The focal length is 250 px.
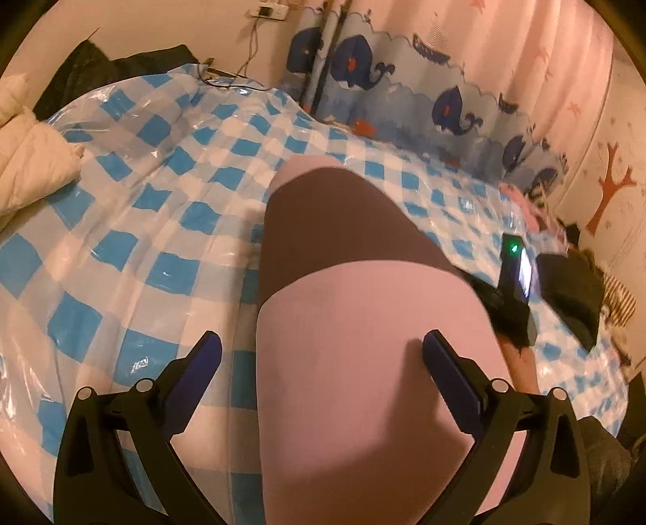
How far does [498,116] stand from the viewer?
765mm

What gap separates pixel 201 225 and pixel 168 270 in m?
0.095

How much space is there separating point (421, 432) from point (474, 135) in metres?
1.188

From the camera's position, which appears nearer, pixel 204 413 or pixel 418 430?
pixel 418 430

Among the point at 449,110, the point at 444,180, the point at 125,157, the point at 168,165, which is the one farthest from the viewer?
the point at 449,110

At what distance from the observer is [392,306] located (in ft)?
0.405

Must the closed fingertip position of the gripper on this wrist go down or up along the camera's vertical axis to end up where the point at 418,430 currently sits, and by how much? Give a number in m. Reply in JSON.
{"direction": "down", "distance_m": 0.044}

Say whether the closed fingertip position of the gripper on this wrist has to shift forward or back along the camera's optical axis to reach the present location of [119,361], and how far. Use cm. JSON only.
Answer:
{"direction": "forward", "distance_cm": 2.5}

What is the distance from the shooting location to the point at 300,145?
587mm

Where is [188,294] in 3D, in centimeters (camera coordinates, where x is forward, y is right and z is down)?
(24.5, -14.6, 3.4)

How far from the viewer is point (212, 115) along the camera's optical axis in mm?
475

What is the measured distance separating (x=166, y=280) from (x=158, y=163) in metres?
0.236

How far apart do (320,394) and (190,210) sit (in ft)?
1.079

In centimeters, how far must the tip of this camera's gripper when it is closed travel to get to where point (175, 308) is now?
18.1

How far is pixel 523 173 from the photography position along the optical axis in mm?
1002

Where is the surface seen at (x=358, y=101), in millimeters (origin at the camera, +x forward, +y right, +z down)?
(824, 148, -640)

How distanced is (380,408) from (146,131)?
49.1cm

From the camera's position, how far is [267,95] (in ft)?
1.931

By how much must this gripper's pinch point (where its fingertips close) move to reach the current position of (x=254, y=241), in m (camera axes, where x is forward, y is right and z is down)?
(0.212, -0.094, -0.066)

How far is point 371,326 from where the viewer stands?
11.9 centimetres

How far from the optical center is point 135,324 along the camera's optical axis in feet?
0.622

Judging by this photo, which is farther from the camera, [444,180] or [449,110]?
[449,110]

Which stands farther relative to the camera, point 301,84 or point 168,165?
point 301,84

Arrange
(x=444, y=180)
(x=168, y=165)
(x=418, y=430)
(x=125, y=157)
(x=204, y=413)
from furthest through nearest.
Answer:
(x=444, y=180) > (x=168, y=165) > (x=125, y=157) > (x=204, y=413) > (x=418, y=430)

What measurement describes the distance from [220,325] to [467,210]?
75.9cm

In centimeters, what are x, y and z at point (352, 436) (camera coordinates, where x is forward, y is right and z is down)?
(9.0, 1.4, 7.7)

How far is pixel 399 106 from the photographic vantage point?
805mm
